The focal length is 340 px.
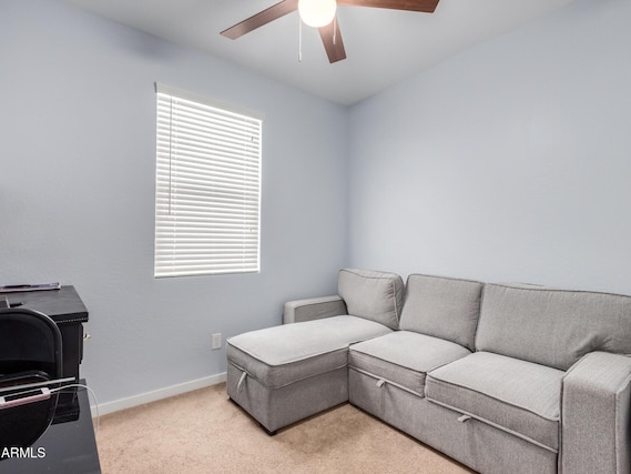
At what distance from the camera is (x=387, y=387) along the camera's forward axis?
2.10 metres

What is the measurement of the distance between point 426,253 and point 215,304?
1823mm

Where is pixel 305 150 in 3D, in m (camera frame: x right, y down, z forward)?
(-0.10, -0.85, 3.28)

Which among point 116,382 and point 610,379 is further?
point 116,382

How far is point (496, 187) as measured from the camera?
2456 mm

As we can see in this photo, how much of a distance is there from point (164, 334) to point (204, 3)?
2.22 meters

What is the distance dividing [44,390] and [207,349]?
1.89m

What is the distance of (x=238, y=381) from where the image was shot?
89.4 inches

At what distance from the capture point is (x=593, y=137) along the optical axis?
6.57 feet

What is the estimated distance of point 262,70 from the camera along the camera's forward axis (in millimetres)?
2903

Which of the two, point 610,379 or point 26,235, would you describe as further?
point 26,235

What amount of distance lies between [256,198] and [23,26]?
1.77m

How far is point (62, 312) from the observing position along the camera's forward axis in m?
1.33

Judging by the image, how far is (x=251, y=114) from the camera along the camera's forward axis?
2887 mm

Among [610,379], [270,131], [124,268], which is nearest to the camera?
[610,379]

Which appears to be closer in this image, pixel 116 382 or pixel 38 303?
pixel 38 303

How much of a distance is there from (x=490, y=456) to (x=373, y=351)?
83 centimetres

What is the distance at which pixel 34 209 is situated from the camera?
6.65ft

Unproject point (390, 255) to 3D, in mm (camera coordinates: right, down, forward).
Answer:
(723, 179, 3204)

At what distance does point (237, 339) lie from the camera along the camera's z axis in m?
2.36

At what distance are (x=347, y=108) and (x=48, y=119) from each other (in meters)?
2.64

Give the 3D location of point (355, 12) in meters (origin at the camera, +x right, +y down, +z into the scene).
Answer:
(0.26, -1.43, 2.14)

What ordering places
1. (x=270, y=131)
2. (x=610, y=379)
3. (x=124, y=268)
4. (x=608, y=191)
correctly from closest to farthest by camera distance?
(x=610, y=379), (x=608, y=191), (x=124, y=268), (x=270, y=131)
